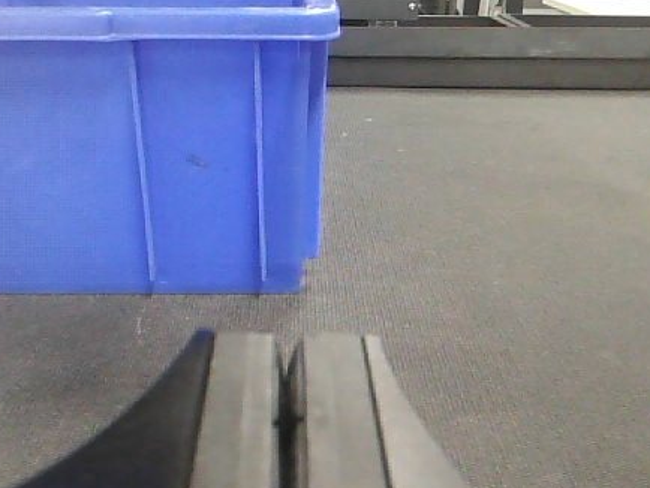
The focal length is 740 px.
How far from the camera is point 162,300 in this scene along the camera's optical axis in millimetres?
434

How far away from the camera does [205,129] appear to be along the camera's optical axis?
1.289ft

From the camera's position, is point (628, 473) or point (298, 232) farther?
point (298, 232)

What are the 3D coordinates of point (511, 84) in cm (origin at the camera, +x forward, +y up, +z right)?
(100.5, 21.3, 24.7)

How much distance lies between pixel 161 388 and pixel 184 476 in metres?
0.015

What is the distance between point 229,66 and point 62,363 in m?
0.174

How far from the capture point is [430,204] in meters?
0.602

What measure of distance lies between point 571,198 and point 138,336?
39.1cm

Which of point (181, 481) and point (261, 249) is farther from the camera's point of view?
point (261, 249)

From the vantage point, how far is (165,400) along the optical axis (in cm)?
9.3

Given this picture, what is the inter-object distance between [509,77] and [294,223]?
66.6cm

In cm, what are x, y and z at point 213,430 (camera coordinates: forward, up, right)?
(9.0, -2.3, -1.4)

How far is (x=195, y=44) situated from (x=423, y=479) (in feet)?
1.057

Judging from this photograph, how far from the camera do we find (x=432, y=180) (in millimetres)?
658

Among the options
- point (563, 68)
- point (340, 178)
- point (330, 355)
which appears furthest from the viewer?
point (563, 68)

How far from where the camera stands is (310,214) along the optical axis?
17.43 inches

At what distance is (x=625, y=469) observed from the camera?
1.054 feet

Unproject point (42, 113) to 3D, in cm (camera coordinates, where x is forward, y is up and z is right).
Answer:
(38.0, 6.9, -14.9)

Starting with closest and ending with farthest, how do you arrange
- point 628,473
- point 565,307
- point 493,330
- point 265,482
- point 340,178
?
point 265,482 → point 628,473 → point 493,330 → point 565,307 → point 340,178

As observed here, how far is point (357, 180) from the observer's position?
2.133 ft

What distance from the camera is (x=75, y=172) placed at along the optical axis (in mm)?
399

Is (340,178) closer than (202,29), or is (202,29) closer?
(202,29)

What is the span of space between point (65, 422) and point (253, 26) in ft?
0.680
